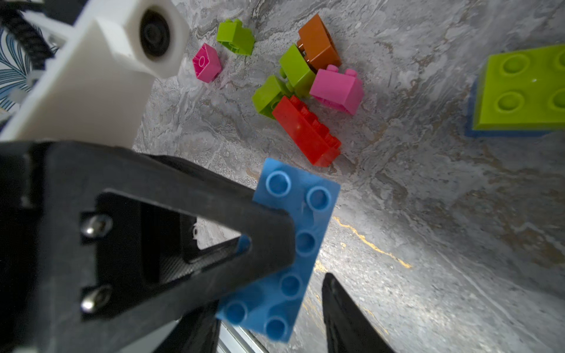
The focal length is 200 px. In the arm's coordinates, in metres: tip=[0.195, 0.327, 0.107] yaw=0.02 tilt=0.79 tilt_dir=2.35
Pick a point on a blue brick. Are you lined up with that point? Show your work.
Blue brick: pixel (262, 308)
Going straight down, the gripper lands at: (275, 285)
Gap right in the image: about 0.008 m (measured parallel to the ground, though from here the point appears left of the landing spot)
Gap up in the image: about 0.001 m
Image right, in the arm's axes = (cos(yaw), sin(yaw)) = (cos(0.02), sin(0.02)) = (1.000, 0.020)
Image up, in the arm's axes = (-sin(yaw), cos(yaw)) = (-0.020, 1.000)
Move = gap right * image right + gap up * image up = 0.008 * (1.000, 0.020) + 0.001 * (-0.020, 1.000) = (0.008, 0.001) m
Target = tip + move = (0.195, 0.327) + (0.008, 0.001) = (0.203, 0.328) m
Distance to move = sqrt(0.008^2 + 0.001^2) = 0.008 m
Lined up (within 0.02 m)? 0.008 < 0.02, so yes
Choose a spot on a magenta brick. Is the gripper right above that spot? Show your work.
Magenta brick: pixel (336, 88)
Going straight down, the gripper lands at: (275, 285)
Gap right in the image: about 0.012 m
Gap up in the image: about 0.114 m
Image right, in the arm's axes = (cos(yaw), sin(yaw)) = (cos(0.02), sin(0.02)) = (1.000, 0.020)
Image up, in the arm's axes = (-sin(yaw), cos(yaw)) = (-0.020, 1.000)
Move = gap right * image right + gap up * image up = 0.012 * (1.000, 0.020) + 0.114 * (-0.020, 1.000) = (0.010, 0.114) m
Target = tip + move = (0.195, 0.327) + (0.010, 0.114) = (0.205, 0.441) m
Distance to move = sqrt(0.010^2 + 0.114^2) = 0.114 m
Lined up (within 0.02 m)? 0.114 >= 0.02, so no
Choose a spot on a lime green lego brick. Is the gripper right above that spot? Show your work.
Lime green lego brick: pixel (234, 37)
Going straight down, the gripper lands at: (275, 285)
Gap right in the image: about -0.098 m
Gap up in the image: about 0.198 m
Image right, in the arm's axes = (cos(yaw), sin(yaw)) = (cos(0.02), sin(0.02)) = (1.000, 0.020)
Image up, in the arm's axes = (-sin(yaw), cos(yaw)) = (-0.020, 1.000)
Move = gap right * image right + gap up * image up = -0.098 * (1.000, 0.020) + 0.198 * (-0.020, 1.000) = (-0.102, 0.196) m
Target = tip + move = (0.195, 0.327) + (-0.102, 0.196) = (0.093, 0.523) m
Distance to move = sqrt((-0.102)^2 + 0.196^2) = 0.221 m
Lined up (within 0.02 m)? 0.221 >= 0.02, so no
